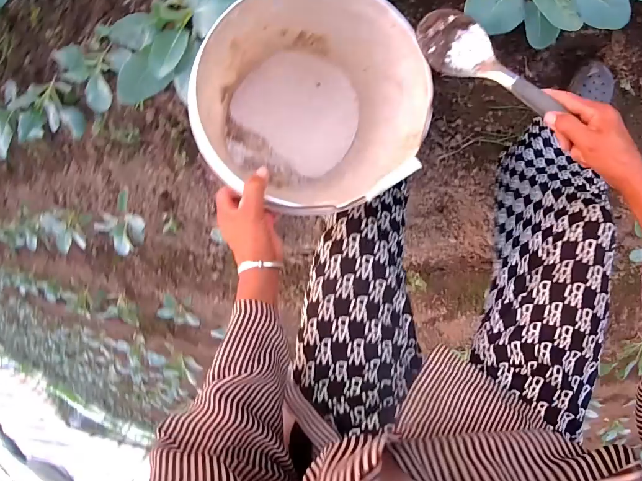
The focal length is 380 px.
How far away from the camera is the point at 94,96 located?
870mm

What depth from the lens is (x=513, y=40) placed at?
642 mm

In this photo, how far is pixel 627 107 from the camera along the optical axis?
64.8 cm

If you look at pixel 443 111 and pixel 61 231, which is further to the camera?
pixel 61 231

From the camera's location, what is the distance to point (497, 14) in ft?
1.683

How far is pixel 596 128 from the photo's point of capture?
291 millimetres

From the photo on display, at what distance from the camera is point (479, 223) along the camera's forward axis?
957 mm

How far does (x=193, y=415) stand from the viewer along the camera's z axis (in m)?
0.337

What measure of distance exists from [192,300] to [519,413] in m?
1.569

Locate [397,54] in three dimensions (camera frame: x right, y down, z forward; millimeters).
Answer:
(101, -266, 488)

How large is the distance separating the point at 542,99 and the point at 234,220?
14.38 inches

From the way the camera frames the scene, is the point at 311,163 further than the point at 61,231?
No

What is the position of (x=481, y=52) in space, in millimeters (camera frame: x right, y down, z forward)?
(178, -220, 373)

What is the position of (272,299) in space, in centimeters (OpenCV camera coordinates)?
(-5.6, 6.6, 42.6)

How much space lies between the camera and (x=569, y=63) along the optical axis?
0.651 m

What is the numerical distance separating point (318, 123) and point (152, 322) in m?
1.784

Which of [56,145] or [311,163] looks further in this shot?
[56,145]

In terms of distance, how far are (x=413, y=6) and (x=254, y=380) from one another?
0.718 m

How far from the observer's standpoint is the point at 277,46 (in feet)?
1.972

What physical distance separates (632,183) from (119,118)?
4.257 ft

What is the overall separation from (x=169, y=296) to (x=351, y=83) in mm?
1459
